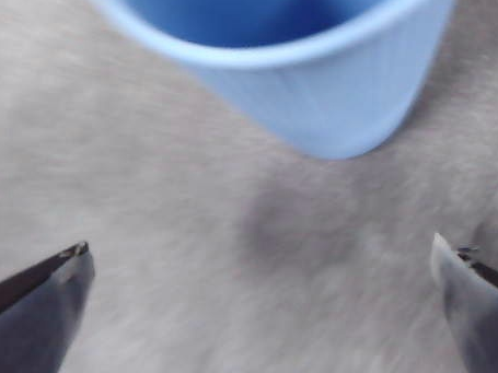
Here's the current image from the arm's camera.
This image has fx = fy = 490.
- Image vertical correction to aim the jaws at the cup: Up.
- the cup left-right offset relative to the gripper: Right: 15 millimeters.
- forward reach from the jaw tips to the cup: 73 millimeters.
